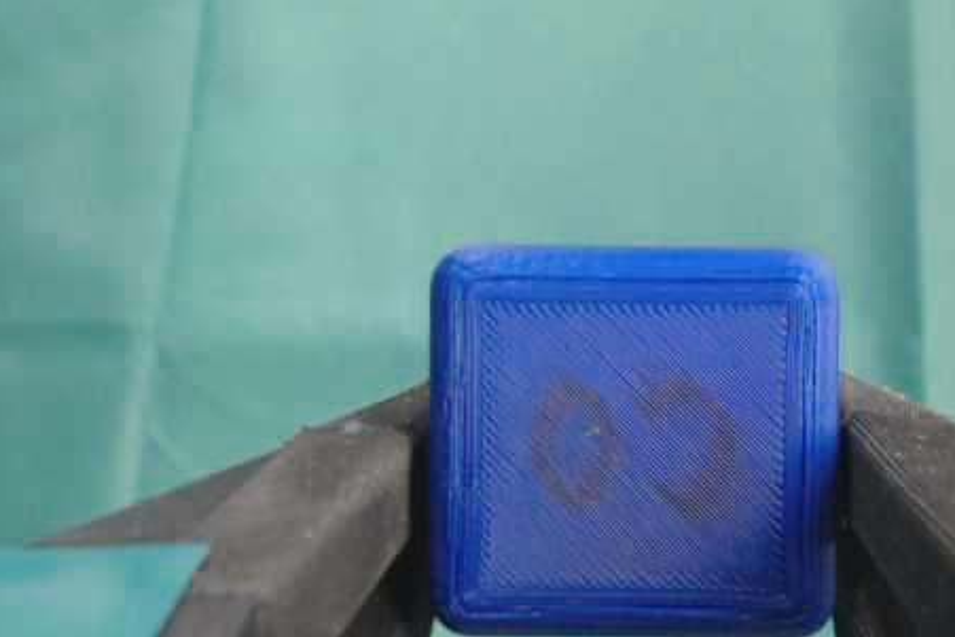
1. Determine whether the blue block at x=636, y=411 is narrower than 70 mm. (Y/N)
Y
